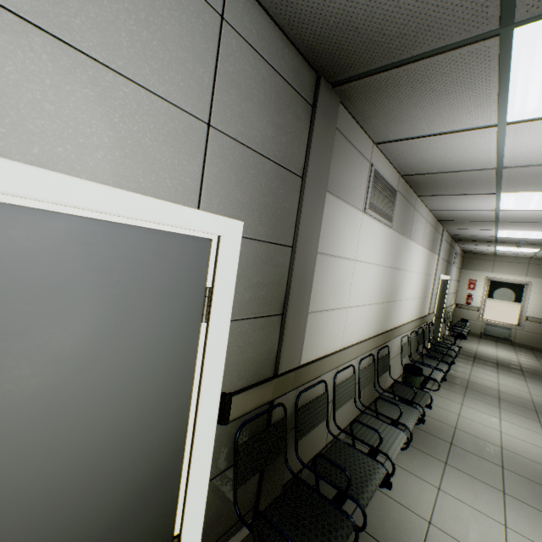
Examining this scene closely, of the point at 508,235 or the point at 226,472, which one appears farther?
the point at 508,235

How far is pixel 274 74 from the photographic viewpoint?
1561mm

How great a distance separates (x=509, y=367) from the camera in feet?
23.5

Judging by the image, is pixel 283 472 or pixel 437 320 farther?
pixel 437 320

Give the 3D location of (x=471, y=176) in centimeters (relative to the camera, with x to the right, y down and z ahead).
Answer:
(237, -112, 320)

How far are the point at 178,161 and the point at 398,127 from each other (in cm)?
206

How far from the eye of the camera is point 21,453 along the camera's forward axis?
0.90m

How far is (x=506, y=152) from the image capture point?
2.52 m

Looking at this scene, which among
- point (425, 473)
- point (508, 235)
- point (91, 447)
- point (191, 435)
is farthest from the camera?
point (508, 235)

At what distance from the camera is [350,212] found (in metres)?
2.56

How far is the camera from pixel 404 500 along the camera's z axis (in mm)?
2461

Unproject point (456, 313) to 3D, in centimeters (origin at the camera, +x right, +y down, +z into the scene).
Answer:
(772, 178, 1130)

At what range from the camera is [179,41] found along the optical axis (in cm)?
112

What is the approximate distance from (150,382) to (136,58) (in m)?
1.31

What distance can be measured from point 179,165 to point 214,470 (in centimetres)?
174

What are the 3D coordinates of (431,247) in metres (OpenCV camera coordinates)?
(3.44, -0.50, 5.82)

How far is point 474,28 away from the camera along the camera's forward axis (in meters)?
1.35

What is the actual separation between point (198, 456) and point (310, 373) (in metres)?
1.10

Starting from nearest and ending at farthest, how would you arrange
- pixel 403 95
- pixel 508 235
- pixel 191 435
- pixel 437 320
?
1. pixel 191 435
2. pixel 403 95
3. pixel 508 235
4. pixel 437 320

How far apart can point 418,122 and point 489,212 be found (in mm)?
3447

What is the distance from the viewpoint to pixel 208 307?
1.41 metres

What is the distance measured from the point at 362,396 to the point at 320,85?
11.7ft

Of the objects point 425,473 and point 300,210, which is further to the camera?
point 425,473
